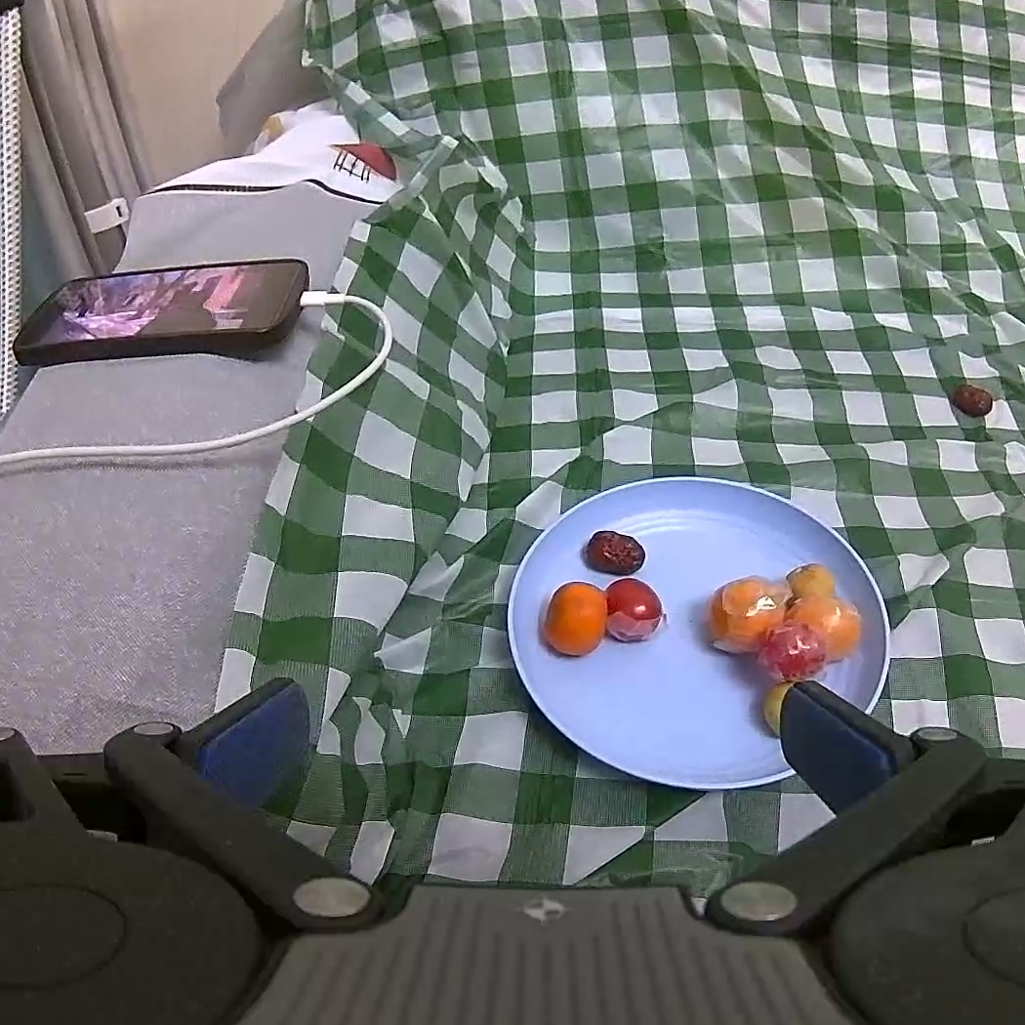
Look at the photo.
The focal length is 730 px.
[request] How wide does the hand have to open to take the small orange near 579,609? I need it in centimetres.
[reply] 3.0 centimeters
[request] What is the Euclidean distance between the blue plate near 671,711 and the cloth near 774,155? I need it in centimetres.
[reply] 51.2 centimeters
[request] If I'm looking through this camera, how far away is the phone near 205,306? I need it in centimetres.
[reply] 32.8 centimeters
[request] Estimate how far the phone near 205,306 lies from the small orange near 579,609 in the physical scene. I need it in centimetres.
[reply] 24.3 centimeters
